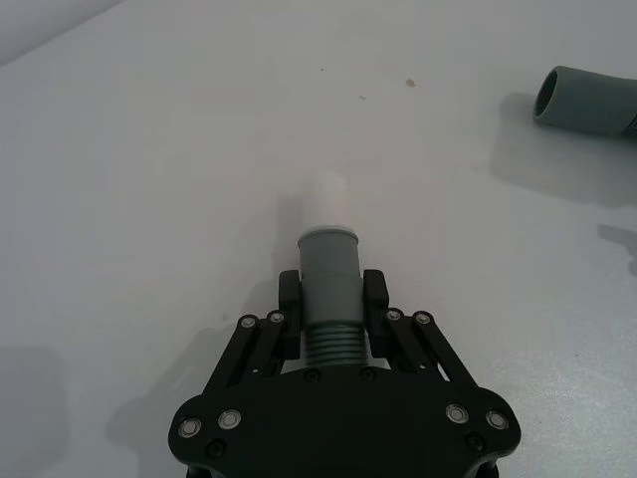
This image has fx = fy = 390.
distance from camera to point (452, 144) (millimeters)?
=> 204 mm
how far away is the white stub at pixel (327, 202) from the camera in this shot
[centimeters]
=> 16.2 cm
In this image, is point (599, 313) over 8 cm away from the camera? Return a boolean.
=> True
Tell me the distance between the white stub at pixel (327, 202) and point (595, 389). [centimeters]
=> 13.3 cm
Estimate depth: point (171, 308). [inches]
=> 6.6 in
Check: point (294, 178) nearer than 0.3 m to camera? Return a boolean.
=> True
